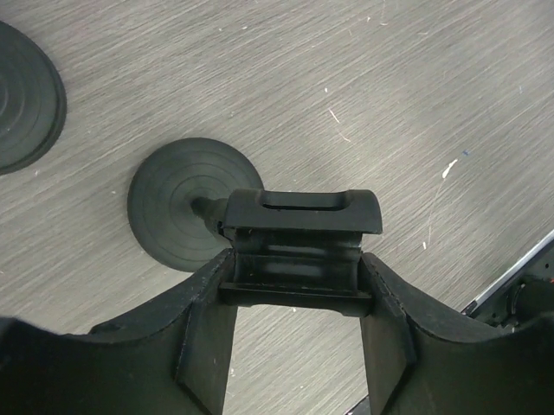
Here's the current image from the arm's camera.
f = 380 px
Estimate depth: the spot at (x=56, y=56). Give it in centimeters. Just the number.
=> 29.0
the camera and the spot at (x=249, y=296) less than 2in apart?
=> no
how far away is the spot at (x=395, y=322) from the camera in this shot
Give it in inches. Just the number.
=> 3.1
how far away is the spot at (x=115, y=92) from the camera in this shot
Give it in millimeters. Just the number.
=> 302
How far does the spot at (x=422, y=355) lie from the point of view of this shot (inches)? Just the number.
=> 2.5
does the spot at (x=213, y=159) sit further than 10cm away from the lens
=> yes
